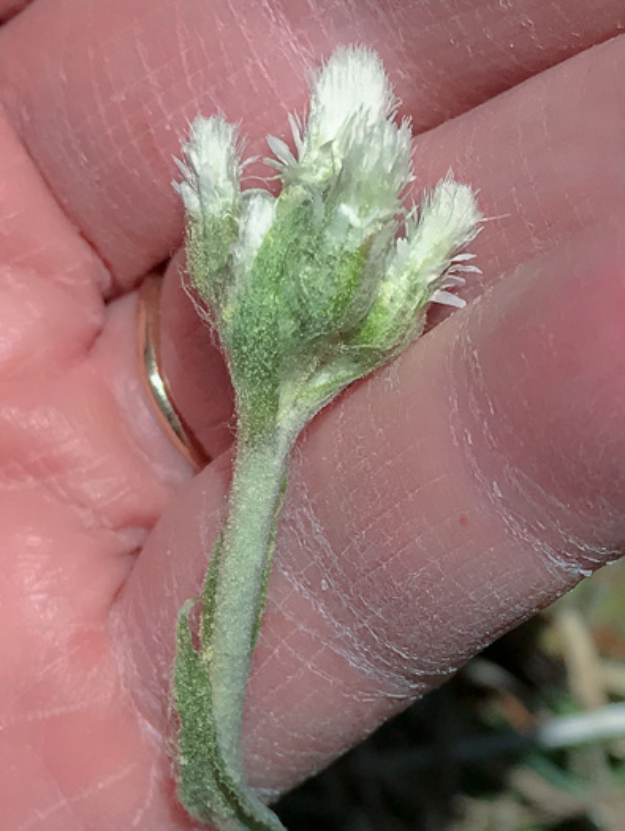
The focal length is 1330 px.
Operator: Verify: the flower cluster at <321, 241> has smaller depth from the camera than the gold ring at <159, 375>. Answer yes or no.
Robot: yes
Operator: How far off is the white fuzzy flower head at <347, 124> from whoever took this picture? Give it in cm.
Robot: ~7.5 cm
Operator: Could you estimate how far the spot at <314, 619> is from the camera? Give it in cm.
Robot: ~8.4 cm
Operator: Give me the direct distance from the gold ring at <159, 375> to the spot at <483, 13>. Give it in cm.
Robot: ~3.4 cm
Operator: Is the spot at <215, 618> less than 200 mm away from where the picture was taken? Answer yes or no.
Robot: yes
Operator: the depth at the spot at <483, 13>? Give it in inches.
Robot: ~3.2 in
